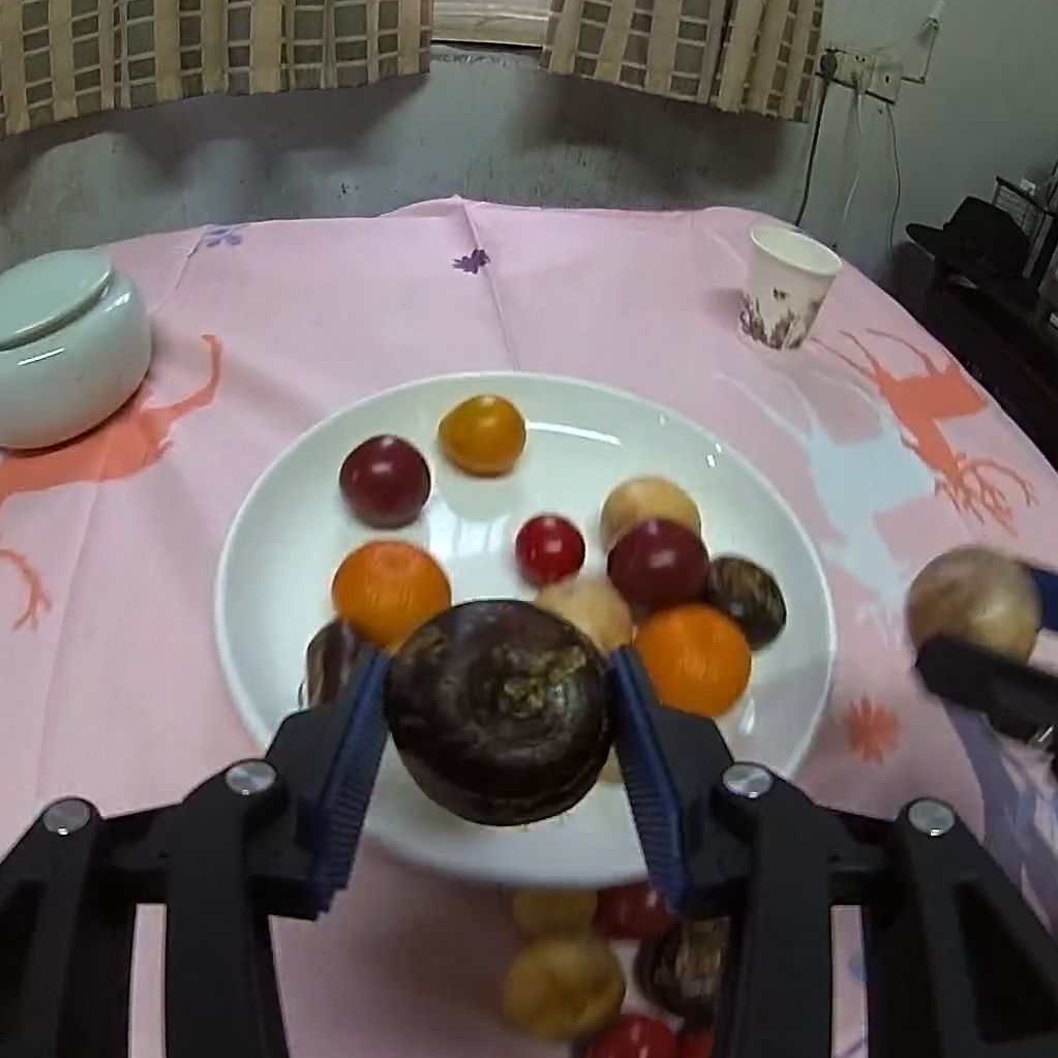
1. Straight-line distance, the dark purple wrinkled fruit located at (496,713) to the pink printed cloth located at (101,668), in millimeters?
209 millimeters
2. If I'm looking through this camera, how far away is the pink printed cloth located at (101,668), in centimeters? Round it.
22 centimeters
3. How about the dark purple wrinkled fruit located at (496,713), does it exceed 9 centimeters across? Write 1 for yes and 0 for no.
0
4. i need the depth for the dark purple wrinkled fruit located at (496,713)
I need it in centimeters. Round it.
10 centimeters
